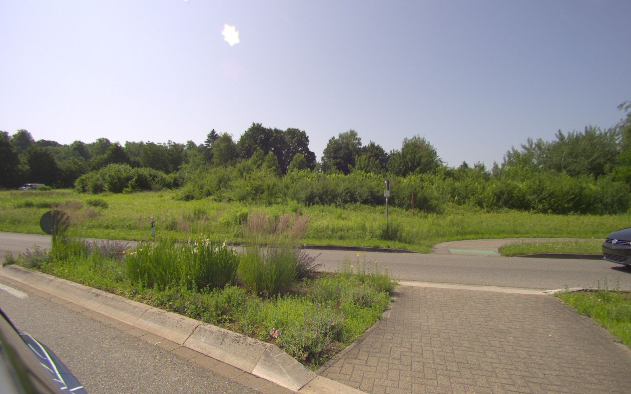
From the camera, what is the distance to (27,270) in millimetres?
6562

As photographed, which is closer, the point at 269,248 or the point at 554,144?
the point at 269,248

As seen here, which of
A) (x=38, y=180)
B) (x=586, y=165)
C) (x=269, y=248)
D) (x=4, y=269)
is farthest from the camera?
(x=38, y=180)

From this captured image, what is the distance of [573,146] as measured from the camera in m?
61.7

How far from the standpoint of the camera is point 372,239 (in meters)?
13.7

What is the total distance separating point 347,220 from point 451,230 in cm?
540

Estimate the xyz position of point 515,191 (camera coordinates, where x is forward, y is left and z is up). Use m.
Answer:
(26.25, -15.82, 0.46)

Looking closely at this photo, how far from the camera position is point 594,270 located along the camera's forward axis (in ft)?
25.7

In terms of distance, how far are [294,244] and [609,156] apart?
229 feet

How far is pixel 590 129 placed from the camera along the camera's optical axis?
60.4 meters

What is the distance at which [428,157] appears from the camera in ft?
172

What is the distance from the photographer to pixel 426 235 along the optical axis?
16.0 m

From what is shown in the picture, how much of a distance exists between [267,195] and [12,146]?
7791cm

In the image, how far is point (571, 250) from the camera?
10623 mm

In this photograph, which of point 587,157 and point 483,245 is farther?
point 587,157

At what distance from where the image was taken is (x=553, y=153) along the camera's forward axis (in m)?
59.8

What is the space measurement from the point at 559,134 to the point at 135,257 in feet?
237

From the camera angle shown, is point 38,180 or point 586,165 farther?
point 38,180

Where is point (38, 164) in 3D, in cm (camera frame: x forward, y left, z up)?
(7535, 6402, 739)

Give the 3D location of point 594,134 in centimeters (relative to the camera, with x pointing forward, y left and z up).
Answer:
(5971, -4986, 1097)

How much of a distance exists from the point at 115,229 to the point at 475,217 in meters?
22.5

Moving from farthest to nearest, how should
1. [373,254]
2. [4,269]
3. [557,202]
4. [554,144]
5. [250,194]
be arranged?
[554,144]
[250,194]
[557,202]
[373,254]
[4,269]

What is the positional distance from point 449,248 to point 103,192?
157ft
